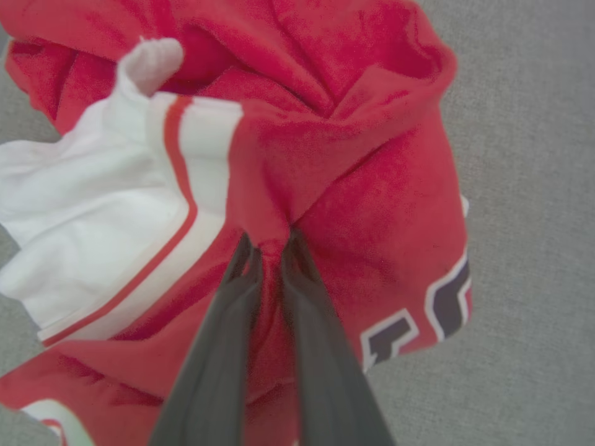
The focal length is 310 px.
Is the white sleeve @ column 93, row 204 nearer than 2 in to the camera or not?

No.

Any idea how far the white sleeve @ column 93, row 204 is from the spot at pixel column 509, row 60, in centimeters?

Somewhere around 21.0 cm.

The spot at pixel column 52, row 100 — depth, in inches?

Estimated at 4.9 in.

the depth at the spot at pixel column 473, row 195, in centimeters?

The spot at pixel column 473, row 195 sits about 15.0 cm away.

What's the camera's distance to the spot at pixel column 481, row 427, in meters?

It's roughly 0.152 m from the lens.

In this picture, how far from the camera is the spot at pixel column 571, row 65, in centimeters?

Maybe 15.9 cm.

